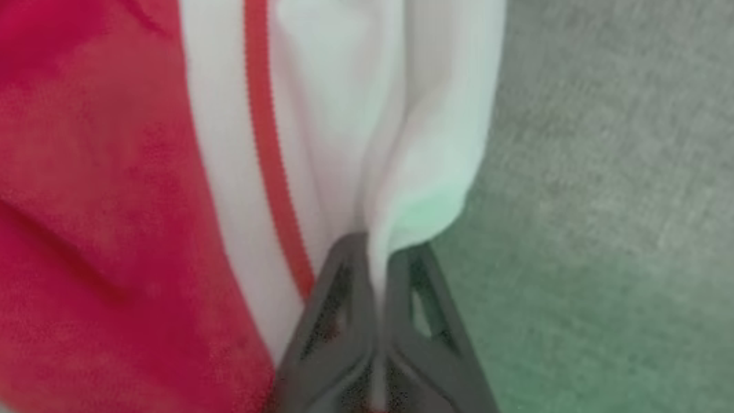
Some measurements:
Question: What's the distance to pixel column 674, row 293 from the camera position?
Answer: 0.115 m

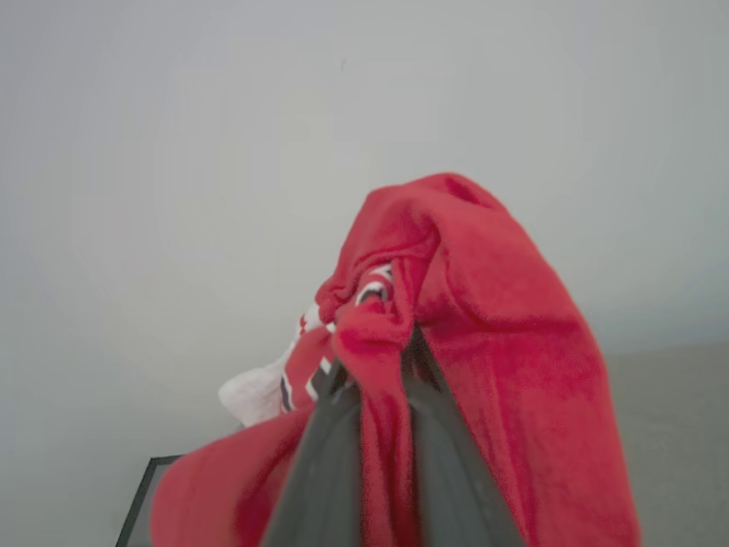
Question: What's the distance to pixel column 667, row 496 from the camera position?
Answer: 0.347 m

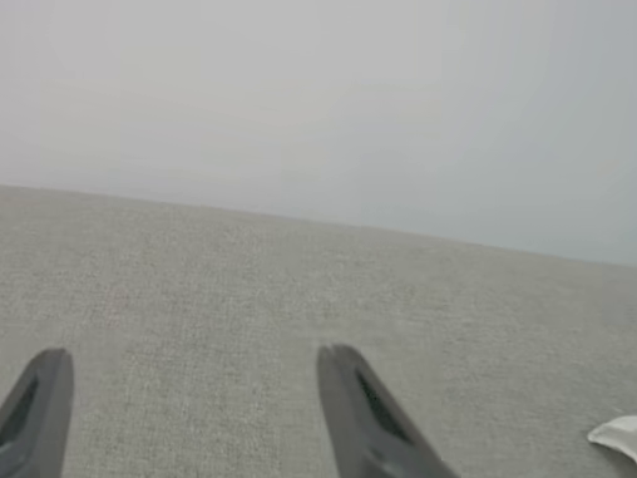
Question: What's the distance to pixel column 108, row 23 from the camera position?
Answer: 0.491 m

